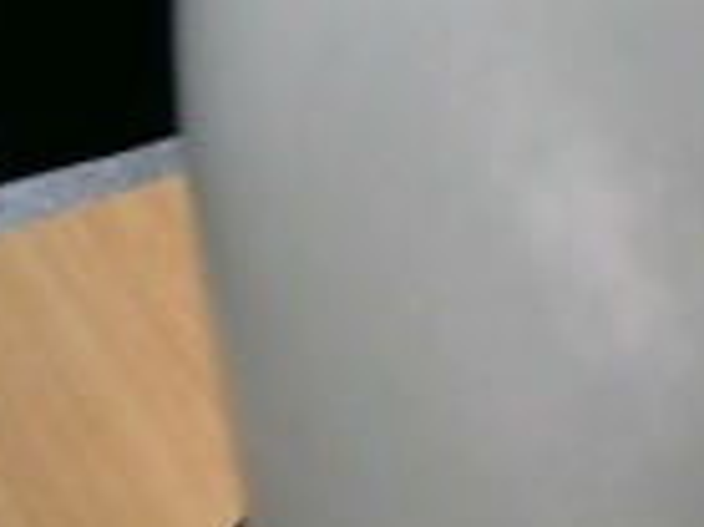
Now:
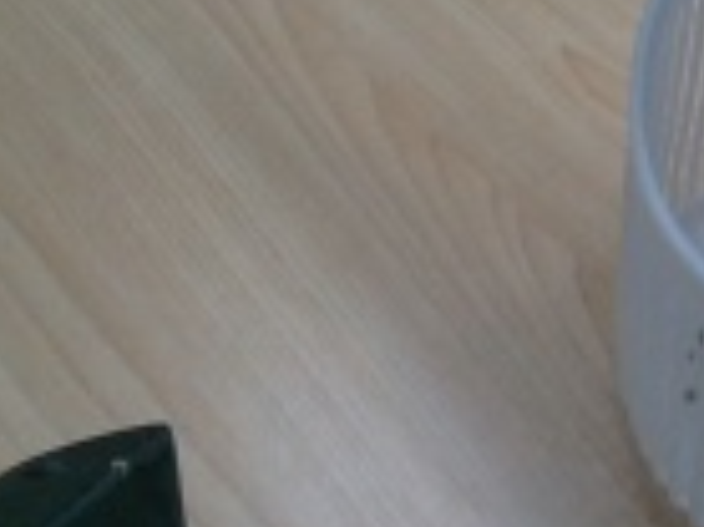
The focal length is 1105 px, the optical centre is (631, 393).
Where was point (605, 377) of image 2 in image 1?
out of view
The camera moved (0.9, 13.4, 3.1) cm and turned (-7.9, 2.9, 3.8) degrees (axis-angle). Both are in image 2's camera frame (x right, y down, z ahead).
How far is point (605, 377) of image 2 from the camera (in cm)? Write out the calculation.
In image 1: out of view, so can't triangulate
Depth by eye ≈ 26.7 cm
